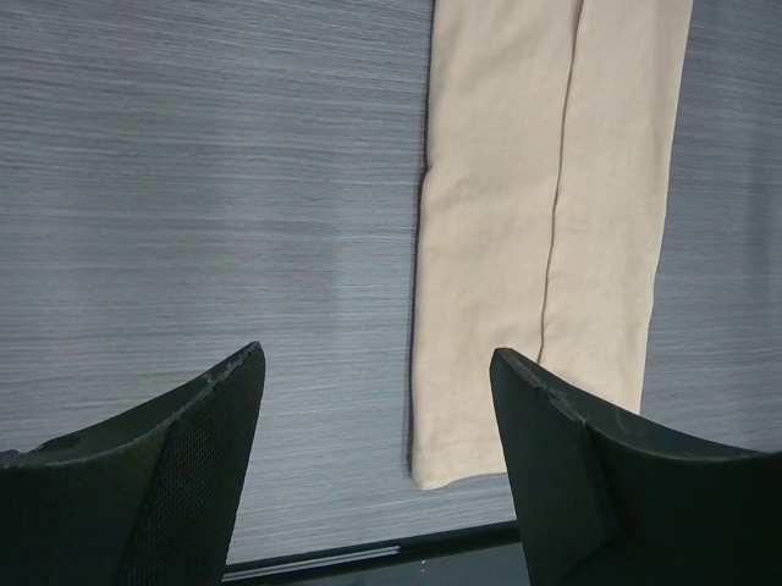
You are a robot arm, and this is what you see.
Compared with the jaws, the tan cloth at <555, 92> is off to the right.
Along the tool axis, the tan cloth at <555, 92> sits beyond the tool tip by 0.255 m.
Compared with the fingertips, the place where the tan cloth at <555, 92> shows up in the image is higher.
